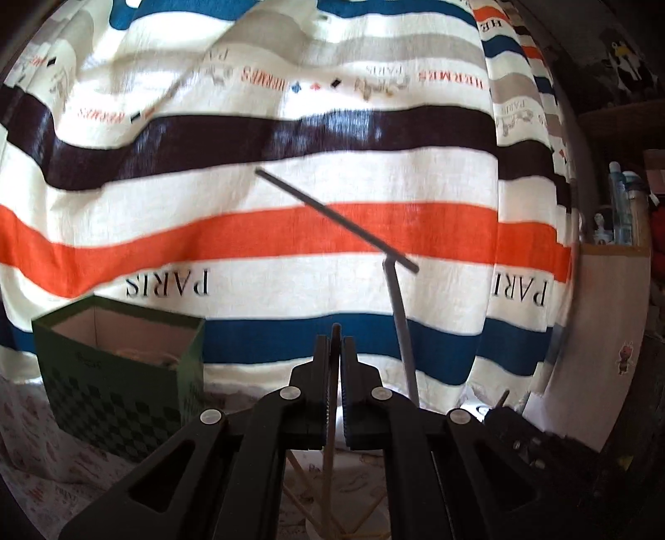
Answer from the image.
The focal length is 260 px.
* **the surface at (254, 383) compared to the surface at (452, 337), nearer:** surface at (452, 337)
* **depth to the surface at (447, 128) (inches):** 9.3
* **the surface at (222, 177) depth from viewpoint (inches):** 10.2
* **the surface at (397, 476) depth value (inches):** 1.8
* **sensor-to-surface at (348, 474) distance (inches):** 9.3
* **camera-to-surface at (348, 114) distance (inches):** 11.0
